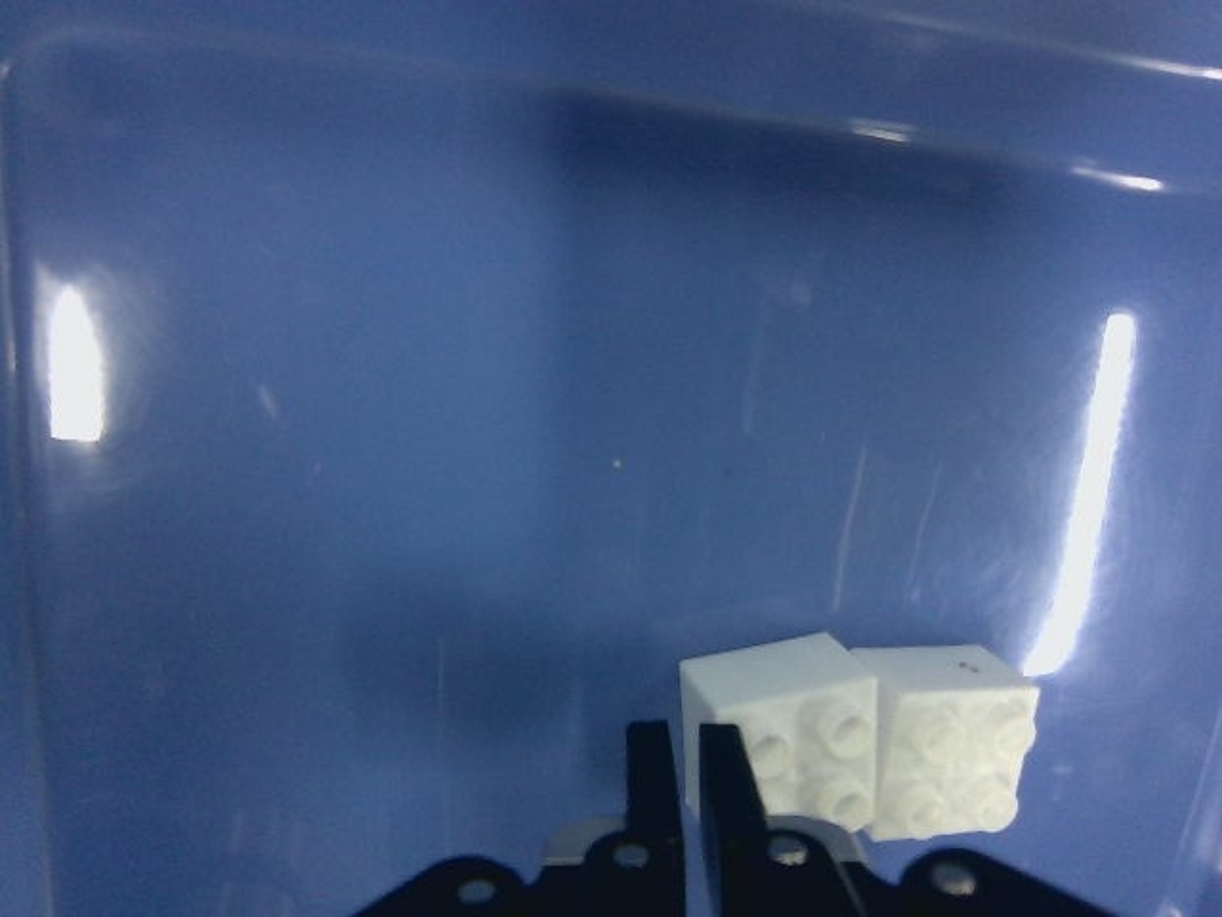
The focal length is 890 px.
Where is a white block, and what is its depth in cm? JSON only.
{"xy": [957, 711], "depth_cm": 16.7}
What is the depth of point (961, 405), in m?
0.17
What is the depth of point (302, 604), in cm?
14.9
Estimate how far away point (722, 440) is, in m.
0.16
